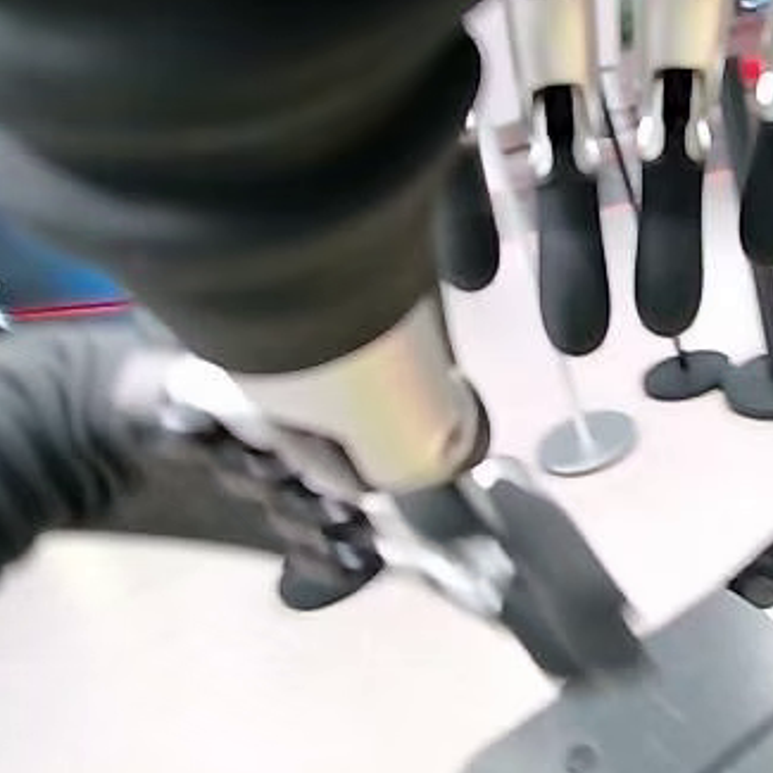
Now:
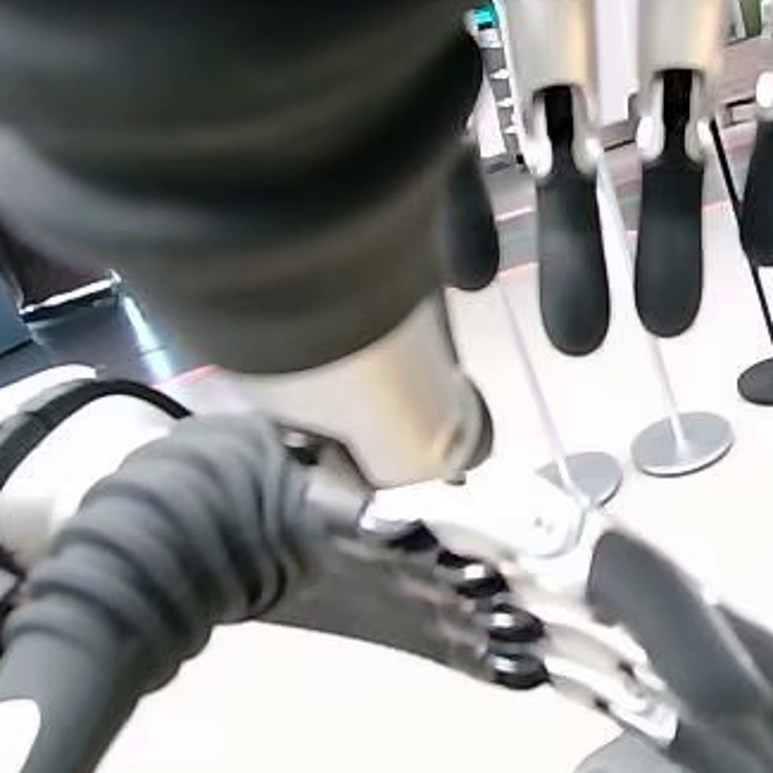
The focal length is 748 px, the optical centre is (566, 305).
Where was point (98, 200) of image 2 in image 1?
on the gripper
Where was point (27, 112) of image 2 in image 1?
on the gripper
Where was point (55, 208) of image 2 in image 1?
on the gripper
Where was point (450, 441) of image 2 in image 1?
on the gripper
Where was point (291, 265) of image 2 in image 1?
on the gripper
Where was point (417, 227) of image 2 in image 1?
on the gripper
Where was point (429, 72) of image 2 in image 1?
on the gripper
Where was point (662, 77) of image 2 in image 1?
on the gripper
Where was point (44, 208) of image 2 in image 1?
on the gripper
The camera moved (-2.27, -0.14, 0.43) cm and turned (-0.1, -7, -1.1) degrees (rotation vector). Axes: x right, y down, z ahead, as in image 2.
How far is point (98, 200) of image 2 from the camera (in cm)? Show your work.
In image 1: it moves with the camera, so can't triangulate
Estimated depth ≈ 6.6 cm
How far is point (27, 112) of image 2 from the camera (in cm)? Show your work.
In image 1: it moves with the camera, so can't triangulate
Estimated depth ≈ 5.7 cm
